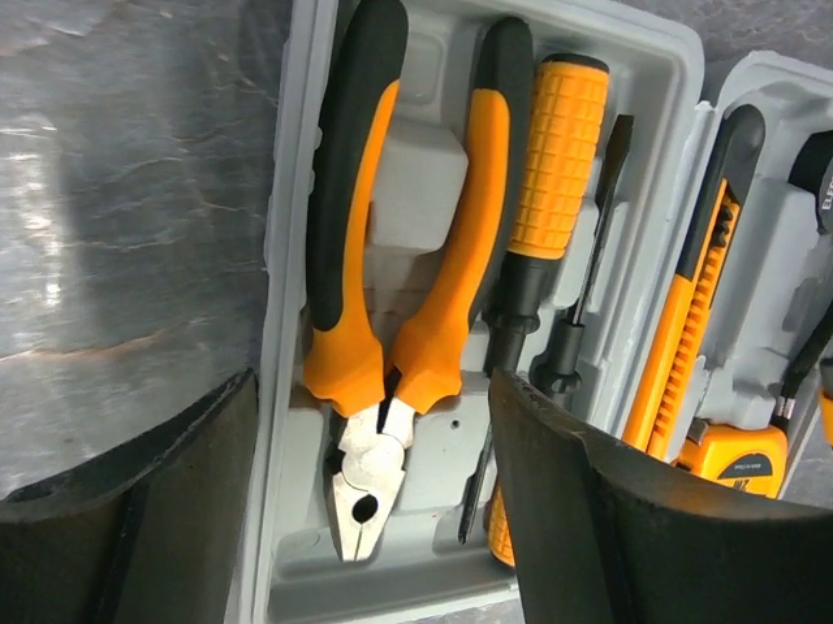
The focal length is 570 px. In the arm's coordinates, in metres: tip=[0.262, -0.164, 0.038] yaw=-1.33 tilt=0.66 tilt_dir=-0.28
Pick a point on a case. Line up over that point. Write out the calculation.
Case: at (428, 577)
Going straight down, the gripper lands at: (374, 382)
Gap right in the image ≈ 0.028 m
Gap up in the image ≈ -0.089 m
Image right, in the arm's axes = (cos(yaw), sin(yaw)) = (cos(-1.33), sin(-1.33)) = (0.238, -0.971)
Image up, in the arm's axes = (-sin(yaw), cos(yaw)) = (0.971, 0.238)
Move = gap right × image right + gap up × image up = 0.028 × (0.238, -0.971) + (-0.089) × (0.971, 0.238) = (-0.080, -0.048) m
Goal = tip + move = (0.262, -0.164) + (-0.080, -0.048) = (0.182, -0.212) m
Length of the move = √((-0.080)² + (-0.048)²) = 0.093 m
Lined up before moving (within 0.02 m)? 0.093 ≥ 0.02, so no
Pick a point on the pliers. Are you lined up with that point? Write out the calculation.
Pliers: at (348, 377)
Going straight down, the gripper lands at: (374, 382)
Gap right in the image ≈ -0.007 m
Gap up in the image ≈ 0.003 m
Image right, in the arm's axes = (cos(yaw), sin(yaw)) = (cos(-1.33), sin(-1.33)) = (0.238, -0.971)
Image up, in the arm's axes = (-sin(yaw), cos(yaw)) = (0.971, 0.238)
Move = gap right × image right + gap up × image up = -0.007 × (0.238, -0.971) + 0.003 × (0.971, 0.238) = (0.001, 0.008) m
Goal = tip + move = (0.262, -0.164) + (0.001, 0.008) = (0.263, -0.156) m
Length of the move = √(0.001² + 0.008²) = 0.008 m
Lined up (within 0.02 m)? 0.008 < 0.02, so yes
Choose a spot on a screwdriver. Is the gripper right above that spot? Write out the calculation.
Screwdriver: at (570, 81)
Going straight down, the gripper lands at: (374, 382)
Gap right in the image ≈ 0.058 m
Gap up in the image ≈ 0.076 m
Image right, in the arm's axes = (cos(yaw), sin(yaw)) = (cos(-1.33), sin(-1.33)) = (0.238, -0.971)
Image up, in the arm's axes = (-sin(yaw), cos(yaw)) = (0.971, 0.238)
Move = gap right × image right + gap up × image up = 0.058 × (0.238, -0.971) + 0.076 × (0.971, 0.238) = (0.088, -0.038) m
Goal = tip + move = (0.262, -0.164) + (0.088, -0.038) = (0.350, -0.202) m
Length of the move = √(0.088² + (-0.038)²) = 0.096 m
Lined up (within 0.02 m)? 0.096 ≥ 0.02, so no
